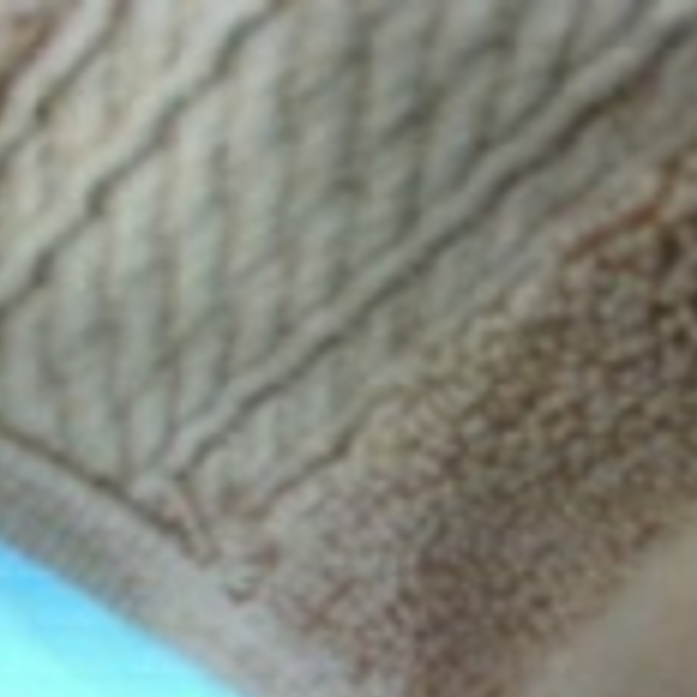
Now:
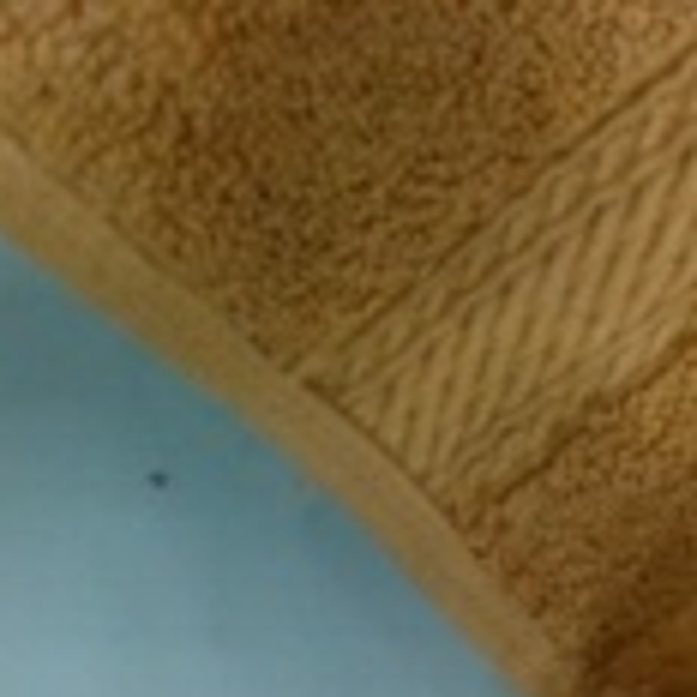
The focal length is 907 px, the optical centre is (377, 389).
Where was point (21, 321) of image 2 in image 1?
out of view
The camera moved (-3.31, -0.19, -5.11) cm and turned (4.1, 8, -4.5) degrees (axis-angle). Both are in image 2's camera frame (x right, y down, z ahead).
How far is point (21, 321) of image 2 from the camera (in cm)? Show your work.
In image 1: out of view, so can't triangulate
Depth ≈ 11.8 cm
